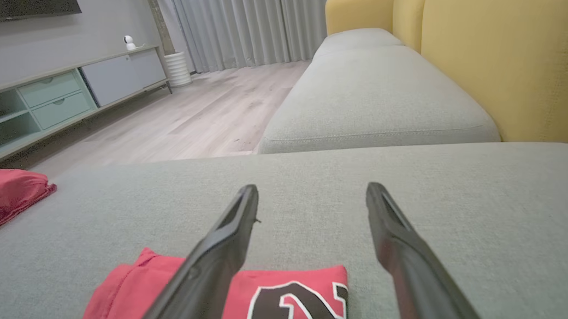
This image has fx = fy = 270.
Depth estimate for the garment at 287,307, please. I need it in inches.
=> 7.0 inches
closest to cam between the spot at pixel 304,224 and the spot at pixel 479,26?
=> The spot at pixel 304,224
Could you check which is nearer to the camera, the spot at pixel 560,175 or the spot at pixel 366,16?
=> The spot at pixel 560,175
Check which of the spot at pixel 18,222 and the spot at pixel 199,6 is farther from the camera.
=> The spot at pixel 199,6
Estimate the true distance between the spot at pixel 479,26 and the garment at 287,307. I need it in inches.
=> 33.3 inches
the depth at the spot at pixel 226,33 (inches)?
=> 148.2 inches
